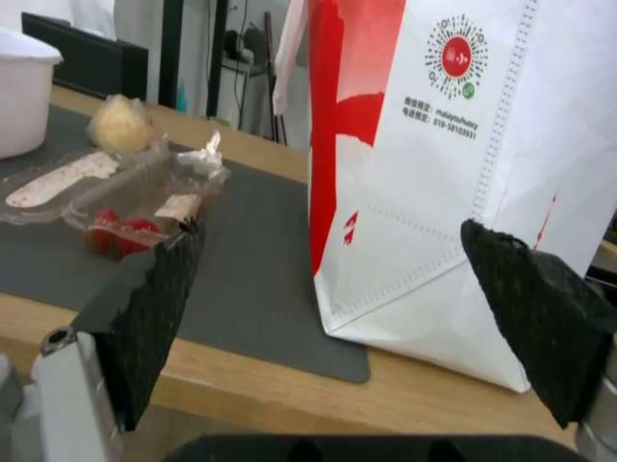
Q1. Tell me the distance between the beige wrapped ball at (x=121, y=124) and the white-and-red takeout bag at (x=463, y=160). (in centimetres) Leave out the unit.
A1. 45.4

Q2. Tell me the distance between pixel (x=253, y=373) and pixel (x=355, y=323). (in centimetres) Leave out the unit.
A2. 9.9

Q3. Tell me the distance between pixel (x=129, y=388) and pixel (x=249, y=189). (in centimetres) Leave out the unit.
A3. 44.0

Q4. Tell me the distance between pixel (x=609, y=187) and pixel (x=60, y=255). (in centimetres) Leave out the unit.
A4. 45.2

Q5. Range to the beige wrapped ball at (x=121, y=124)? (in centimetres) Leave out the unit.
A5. 45.4

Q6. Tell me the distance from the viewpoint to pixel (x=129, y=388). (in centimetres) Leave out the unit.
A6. 7.5

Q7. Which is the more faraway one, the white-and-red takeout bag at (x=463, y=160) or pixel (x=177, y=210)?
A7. pixel (x=177, y=210)

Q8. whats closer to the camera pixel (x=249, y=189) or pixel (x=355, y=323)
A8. pixel (x=355, y=323)

